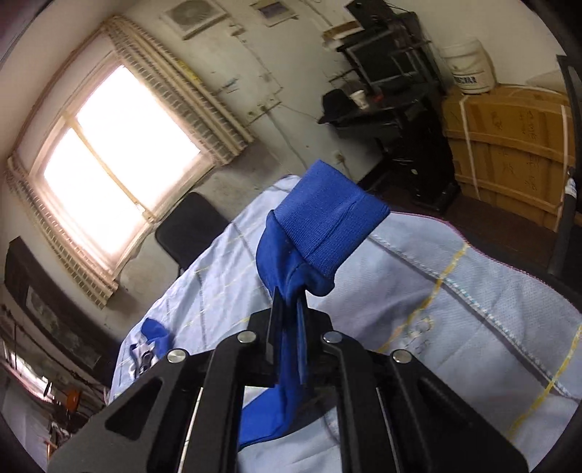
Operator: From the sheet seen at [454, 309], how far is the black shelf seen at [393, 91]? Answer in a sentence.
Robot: Measured in 3D, the distance from the sheet seen at [454, 309] to the black shelf seen at [393, 91] is 108 cm.
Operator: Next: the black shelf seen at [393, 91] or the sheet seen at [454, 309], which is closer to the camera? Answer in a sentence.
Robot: Of the black shelf seen at [393, 91] and the sheet seen at [454, 309], the lower depth value goes to the sheet.
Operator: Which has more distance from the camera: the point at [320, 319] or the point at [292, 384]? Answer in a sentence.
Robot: Between the point at [292, 384] and the point at [320, 319], the one lying at greater depth is the point at [292, 384].
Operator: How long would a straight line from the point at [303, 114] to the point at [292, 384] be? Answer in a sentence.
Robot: A string stretched from the point at [303, 114] to the point at [292, 384] would measure 149 cm.
